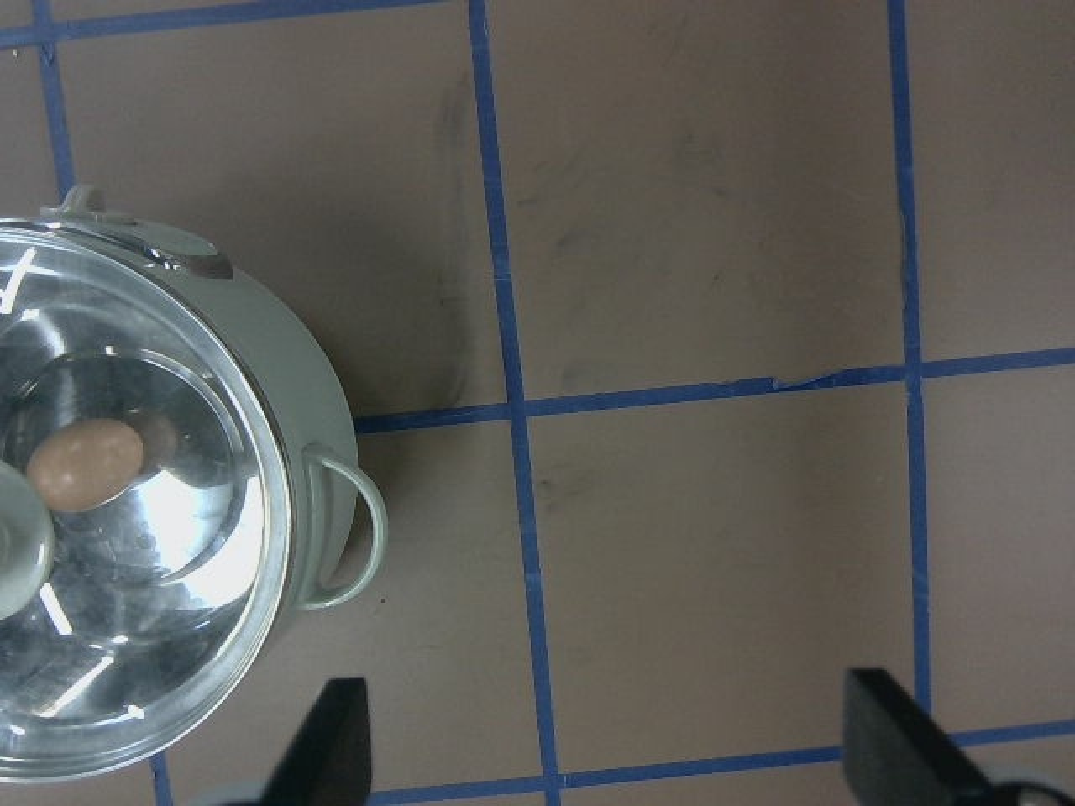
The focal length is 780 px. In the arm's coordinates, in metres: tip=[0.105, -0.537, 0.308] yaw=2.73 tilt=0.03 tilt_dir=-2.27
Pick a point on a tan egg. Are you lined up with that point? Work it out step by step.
Tan egg: pixel (88, 462)
Where the gripper would land: (559, 469)
Gap right in the image ~ -0.227 m
Gap up in the image ~ 0.020 m
Image right, in the arm's axes = (cos(yaw), sin(yaw)) = (cos(2.73), sin(2.73)) = (-0.916, 0.400)
Image up, in the arm's axes = (-sin(yaw), cos(yaw)) = (-0.400, -0.916)
Move = gap right * image right + gap up * image up = -0.227 * (-0.916, 0.400) + 0.020 * (-0.400, -0.916) = (0.200, -0.109) m
New position = tip + move = (0.105, -0.537) + (0.200, -0.109) = (0.305, -0.646) m
Distance to move = sqrt(0.200**2 + (-0.109)**2) = 0.228 m
Lined up (within 0.02 m)? 0.228 >= 0.02, so no
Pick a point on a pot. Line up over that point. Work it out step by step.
Pot: pixel (185, 482)
Where the gripper would land: (559, 469)
Gap right in the image ~ -0.194 m
Gap up in the image ~ 0.005 m
Image right, in the arm's axes = (cos(yaw), sin(yaw)) = (cos(2.73), sin(2.73)) = (-0.916, 0.400)
Image up, in the arm's axes = (-sin(yaw), cos(yaw)) = (-0.400, -0.916)
Move = gap right * image right + gap up * image up = -0.194 * (-0.916, 0.400) + 0.005 * (-0.400, -0.916) = (0.176, -0.082) m
New position = tip + move = (0.105, -0.537) + (0.176, -0.082) = (0.281, -0.619) m
Distance to move = sqrt(0.176**2 + (-0.082)**2) = 0.194 m
Already lined up (within 0.02 m)? 0.194 >= 0.02, so no
